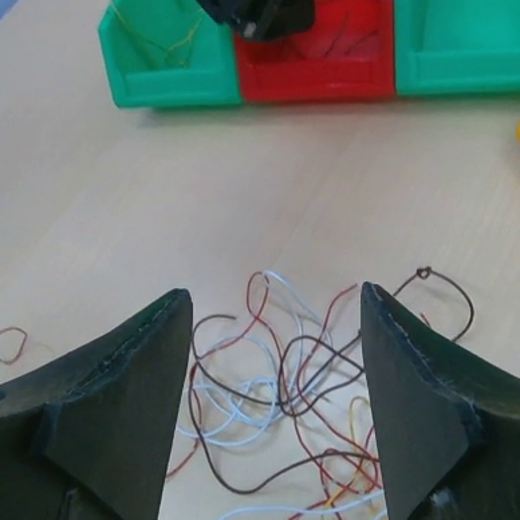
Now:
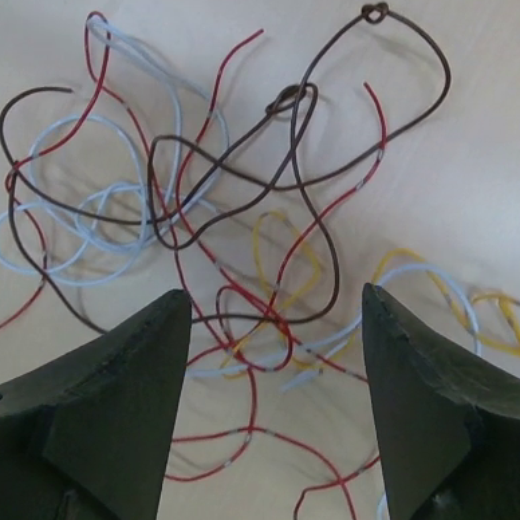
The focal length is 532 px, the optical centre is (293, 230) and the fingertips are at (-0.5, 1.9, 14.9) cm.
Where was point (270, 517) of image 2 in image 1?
out of view
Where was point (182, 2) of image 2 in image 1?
[309, 268]
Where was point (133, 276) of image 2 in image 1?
[261, 441]
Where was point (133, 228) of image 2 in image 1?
[264, 409]
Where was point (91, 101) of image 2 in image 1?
[252, 321]
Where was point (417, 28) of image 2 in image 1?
[452, 282]
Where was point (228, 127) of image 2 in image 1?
[333, 342]
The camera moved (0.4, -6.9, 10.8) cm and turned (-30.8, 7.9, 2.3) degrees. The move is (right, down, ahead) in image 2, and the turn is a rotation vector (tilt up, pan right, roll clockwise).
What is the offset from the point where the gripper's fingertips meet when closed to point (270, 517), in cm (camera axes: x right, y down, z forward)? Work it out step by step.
Match in image 1: out of view, so can't triangulate
Depth ≈ 22.0 cm
Right of the camera = (x - centre x) × depth / focal length = (270 - 293) × 22.0 / 532 = -1.0 cm
Down from the camera = (y - centre y) × depth / focal length = (517 - 230) × 22.0 / 532 = 11.9 cm
From the fingertips = (right, down, depth) - fingertips = (-1.0, 11.9, 22.0) - (-0.5, 1.9, 14.9) = (-0.5, 10.0, 7.1) cm
Would closing now pinch that exact spot? no
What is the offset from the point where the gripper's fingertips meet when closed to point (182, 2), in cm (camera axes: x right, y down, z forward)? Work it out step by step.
Match in image 1: (309, 268)
Lens distortion: small
With the camera's turn undone = (309, 268) rotated by (30.8, -7.9, -2.3) degrees = (226, -38)
Parallax in x = 226 - 182 = 44 px
Pixels from centre = 226 - 293 = -67 px
Depth = (focal length × move right - pixels from centre × move ahead) / parallax = (532 × 0.4 - (-67) × 10.8) / 44 = (212.8 - (-723.6)) / 44 = 936.4 / 44 = 21.3 cm
Right of the camera = (x - centre x) × depth / focal length = (182 - 293) × 21.3 / 532 = -4.4 cm
Down from the camera = (y - centre y) × depth / focal length = (2 - 230) × 21.3 / 532 = -9.1 cm
From the fingertips = (right, down, depth) - fingertips = (-4.4, -9.1, 21.3) - (-0.5, 1.9, 14.9) = (-3.9, -11.0, 6.4) cm
Would closing now pinch that exact spot? no
